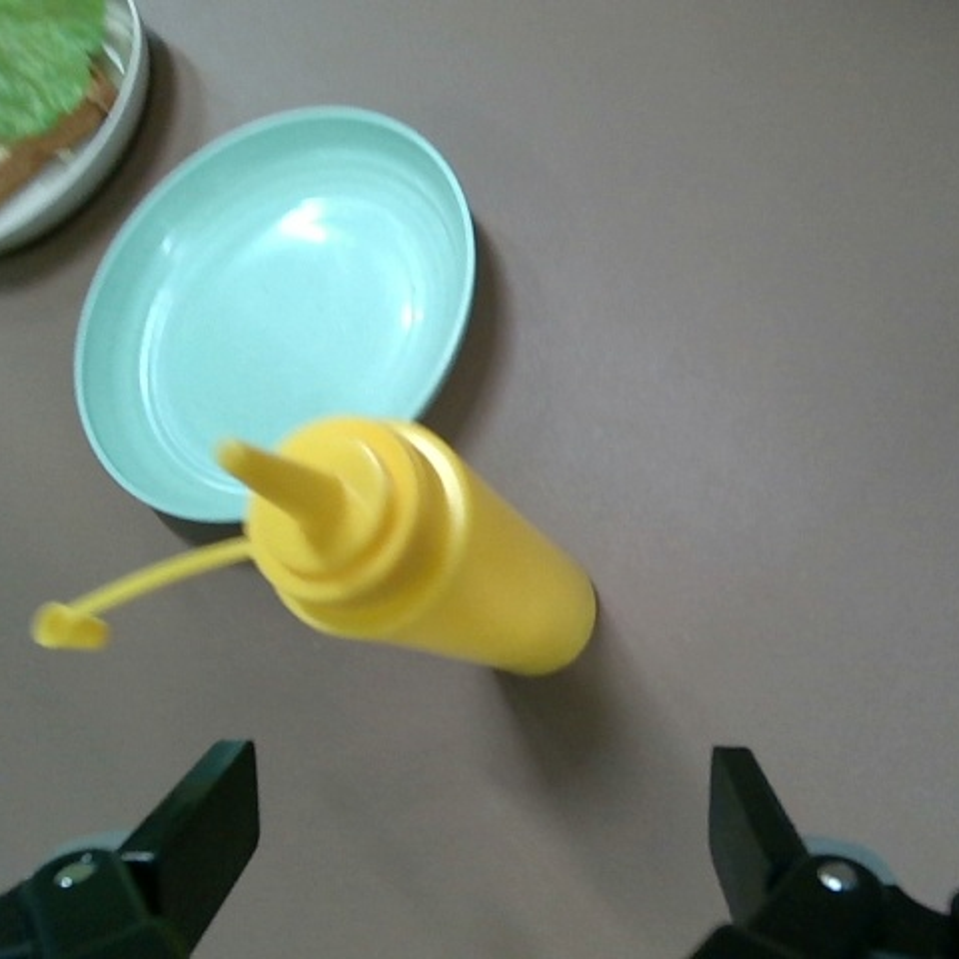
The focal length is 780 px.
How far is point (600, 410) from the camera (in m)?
0.305
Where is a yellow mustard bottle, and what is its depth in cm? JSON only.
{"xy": [380, 538], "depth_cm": 14.6}
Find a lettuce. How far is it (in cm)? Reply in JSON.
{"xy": [10, 58], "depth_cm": 41.5}
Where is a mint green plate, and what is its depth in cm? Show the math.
Pixel: (286, 284)
Edge pixels: (80, 414), (461, 195)
Apparent span = √((461 - 80)² + (414 - 195)²) = 439 px
Physical span ≈ 19.7 cm
Depth = focal length · physical span / apparent span = 780 · 19.7 / 439 = 35.0 cm
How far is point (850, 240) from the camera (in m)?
0.296
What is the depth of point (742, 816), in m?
0.124
